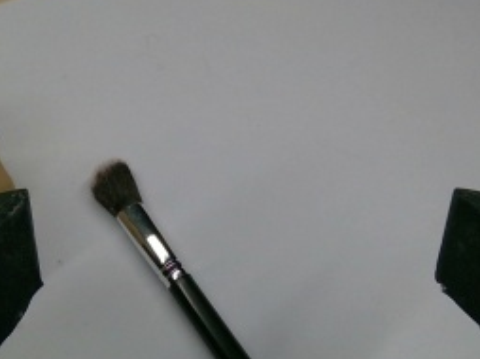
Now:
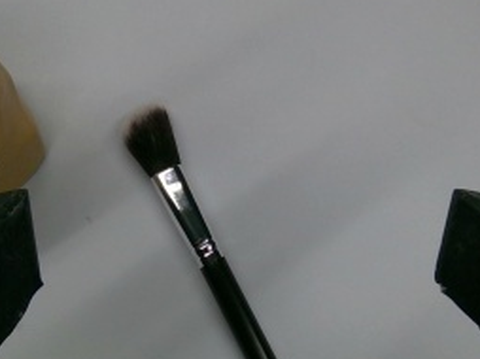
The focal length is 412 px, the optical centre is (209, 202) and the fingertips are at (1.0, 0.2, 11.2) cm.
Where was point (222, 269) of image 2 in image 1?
[190, 286]
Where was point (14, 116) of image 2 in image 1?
out of view
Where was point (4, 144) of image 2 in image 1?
out of view
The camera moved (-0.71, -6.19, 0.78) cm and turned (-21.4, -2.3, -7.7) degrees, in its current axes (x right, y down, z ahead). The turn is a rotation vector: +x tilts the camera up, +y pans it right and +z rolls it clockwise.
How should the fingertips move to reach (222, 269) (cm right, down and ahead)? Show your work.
Match in image 1: (190, 286)
Lens distortion: small
With the camera's turn undone = (190, 286) rotated by (21.4, 2.3, 7.7) degrees = (206, 129)
Shift in y = 129 - 269 = -140 px
Pixels from centre = 129 - 202 = -73 px
Depth = (focal length · move down - pixels from centre · move ahead) / shift = (412 · (-6.19) - (-73) · 0.78) / (-140) = (-2550.28 - (-56.94)) / (-140) = -2493.34 / (-140) = 17.8 cm
Right of the camera = (x - centre x) · depth / focal length = (222 - 209) · 17.8 / 412 = 0.6 cm
Down from the camera = (y - centre y) · depth / focal length = (269 - 202) · 17.8 / 412 = 2.9 cm
From the fingertips = (right, down, depth) - fingertips = (0.6, 2.9, 17.8) - (1.0, 0.2, 11.2) = (-0.4, 2.7, 6.6) cm
Would the fingertips close on that exact spot? no
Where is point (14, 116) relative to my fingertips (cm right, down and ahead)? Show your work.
Match in image 1: out of view, so can't triangulate
Depth ≈ 15.4 cm
Right of the camera = (x - centre x) · depth / focal length = (14 - 209) · 15.4 / 412 = -7.3 cm
Down from the camera = (y - centre y) · depth / focal length = (116 - 202) · 15.4 / 412 = -3.2 cm
From the fingertips = (right, down, depth) - fingertips = (-7.3, -3.2, 15.4) - (1.0, 0.2, 11.2) = (-8.3, -3.4, 4.2) cm
Would the fingertips close on that exact spot? no
